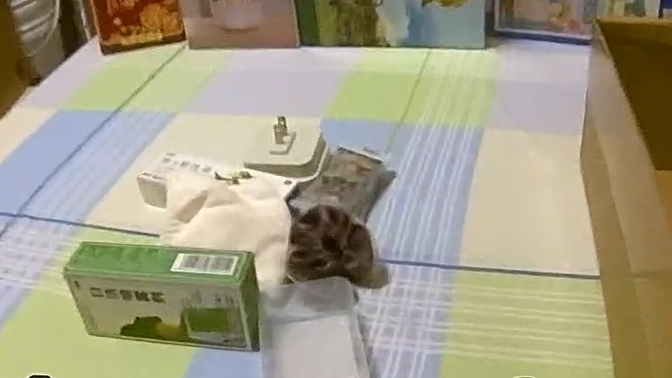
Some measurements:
In this photo, the way the dark scrunchie must go, left or right, to reach the green box seen at 165,297 is left.
the on-screen vertical direction for getting the green box seen at 165,297 to the white plug adapter is up
Left/right direction to push the green box seen at 165,297 to the white plug adapter: right.
Looking at the image, the dark scrunchie is positioned relative to the white plug adapter in this vertical direction: down.
Horizontally in the image, the white cloth seen at 234,221 is, relative to the dark sachet, to the left.
